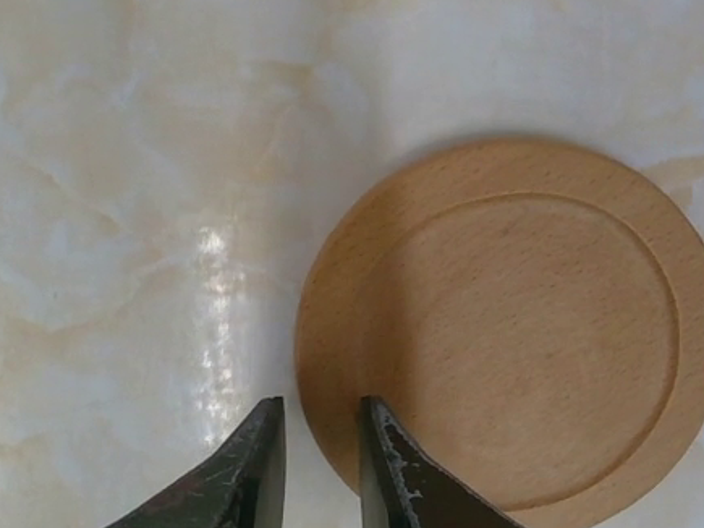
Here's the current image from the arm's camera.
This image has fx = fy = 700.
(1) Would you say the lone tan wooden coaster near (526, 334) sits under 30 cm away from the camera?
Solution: Yes.
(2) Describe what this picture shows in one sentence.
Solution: A round, light brown wooden disc with a recessed center lies on a shiny cream marble-patterned surface, with two dark gripper jaws at the bottom edge.
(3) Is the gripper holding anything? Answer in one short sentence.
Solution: The gripper's jaws are open and don't appear to be holding anything.
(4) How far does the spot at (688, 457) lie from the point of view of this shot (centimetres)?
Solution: Approx. 15.8 cm.
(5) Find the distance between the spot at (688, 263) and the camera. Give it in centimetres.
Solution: Approx. 14.6 cm.
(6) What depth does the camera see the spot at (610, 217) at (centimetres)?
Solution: Approx. 14.3 cm.
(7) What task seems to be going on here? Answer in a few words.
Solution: Possibly picking up or placing a wooden disc.
